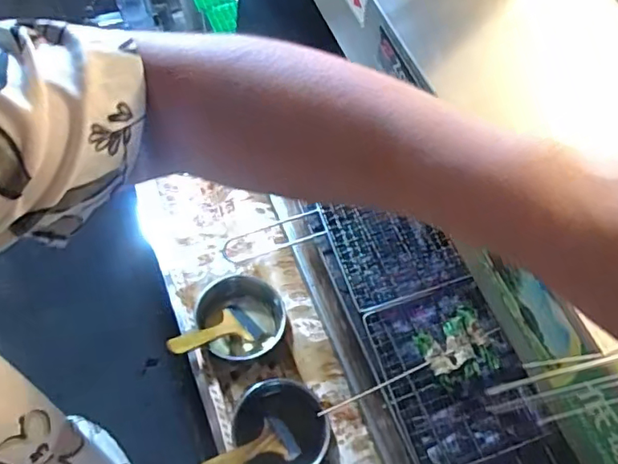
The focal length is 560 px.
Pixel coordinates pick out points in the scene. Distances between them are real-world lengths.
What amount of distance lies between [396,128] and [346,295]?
50.0 cm

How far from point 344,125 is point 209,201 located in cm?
77.9

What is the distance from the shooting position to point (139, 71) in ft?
0.901

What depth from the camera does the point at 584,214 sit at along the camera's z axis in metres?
0.211

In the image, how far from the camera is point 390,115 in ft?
0.795

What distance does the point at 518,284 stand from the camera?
1.210 ft

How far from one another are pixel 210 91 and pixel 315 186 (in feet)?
0.227

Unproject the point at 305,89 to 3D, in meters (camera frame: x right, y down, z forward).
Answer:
(-0.002, -0.065, 0.257)

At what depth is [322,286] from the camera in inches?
30.70

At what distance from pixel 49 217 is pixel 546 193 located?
9.20 inches

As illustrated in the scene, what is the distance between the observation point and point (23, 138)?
0.243 meters

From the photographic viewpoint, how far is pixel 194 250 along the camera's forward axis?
0.966m

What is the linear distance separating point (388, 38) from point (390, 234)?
0.353 metres

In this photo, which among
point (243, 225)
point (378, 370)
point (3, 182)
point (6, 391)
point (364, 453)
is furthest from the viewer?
point (243, 225)

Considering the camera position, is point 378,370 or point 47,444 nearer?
point 47,444

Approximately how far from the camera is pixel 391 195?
253 millimetres

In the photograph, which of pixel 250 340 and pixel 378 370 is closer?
pixel 378 370

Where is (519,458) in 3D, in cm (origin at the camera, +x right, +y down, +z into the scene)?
(25.9, 27.9, 68.8)

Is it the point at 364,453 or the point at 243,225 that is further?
the point at 243,225

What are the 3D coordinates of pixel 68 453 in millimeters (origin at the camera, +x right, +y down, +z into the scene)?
(-131, 121, 306)

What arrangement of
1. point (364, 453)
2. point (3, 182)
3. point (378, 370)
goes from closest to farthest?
point (3, 182), point (378, 370), point (364, 453)

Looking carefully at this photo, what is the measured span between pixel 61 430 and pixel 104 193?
0.130 m

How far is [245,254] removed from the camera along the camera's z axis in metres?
0.943
